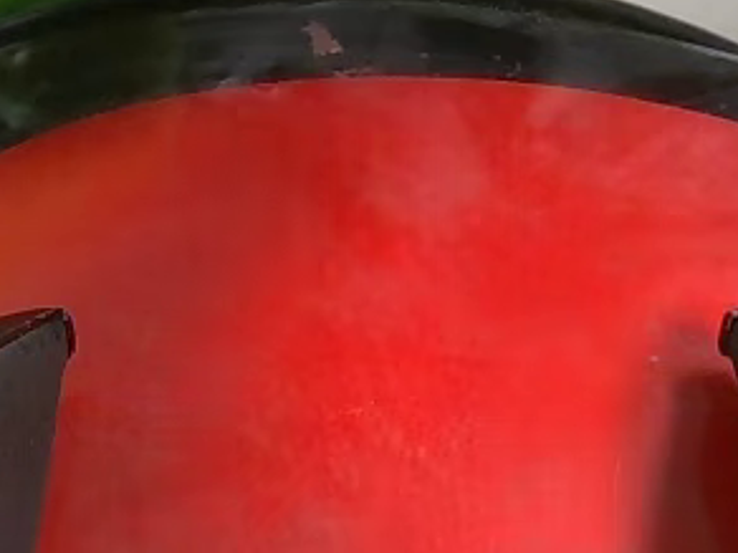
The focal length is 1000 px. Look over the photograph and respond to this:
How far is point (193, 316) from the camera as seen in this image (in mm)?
118

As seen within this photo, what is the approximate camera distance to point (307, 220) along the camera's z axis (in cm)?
12.7

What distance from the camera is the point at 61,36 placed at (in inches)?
5.51

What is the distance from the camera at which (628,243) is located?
12.1cm

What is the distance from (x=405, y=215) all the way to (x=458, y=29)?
0.102 feet

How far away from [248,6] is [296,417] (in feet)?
0.212

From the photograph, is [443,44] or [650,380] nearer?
[650,380]

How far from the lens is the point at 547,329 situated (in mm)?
116

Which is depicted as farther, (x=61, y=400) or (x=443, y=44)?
(x=443, y=44)

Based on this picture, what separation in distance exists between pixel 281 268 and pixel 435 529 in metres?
0.038

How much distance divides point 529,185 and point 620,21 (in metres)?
0.030

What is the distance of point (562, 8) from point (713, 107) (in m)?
0.026

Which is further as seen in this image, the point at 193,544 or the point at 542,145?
the point at 542,145

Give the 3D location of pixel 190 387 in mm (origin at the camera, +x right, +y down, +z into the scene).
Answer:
(-20, 13, 112)

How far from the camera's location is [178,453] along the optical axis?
0.351 ft

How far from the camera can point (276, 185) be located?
13.0cm

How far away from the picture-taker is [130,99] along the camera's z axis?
13.7 centimetres

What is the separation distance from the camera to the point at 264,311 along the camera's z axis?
11.8 cm

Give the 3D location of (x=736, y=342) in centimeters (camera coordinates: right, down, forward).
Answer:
(3.9, 0.7, 10.8)

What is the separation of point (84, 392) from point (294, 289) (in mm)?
27

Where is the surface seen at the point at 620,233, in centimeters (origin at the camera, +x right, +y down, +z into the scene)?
(3.0, -0.5, 12.2)
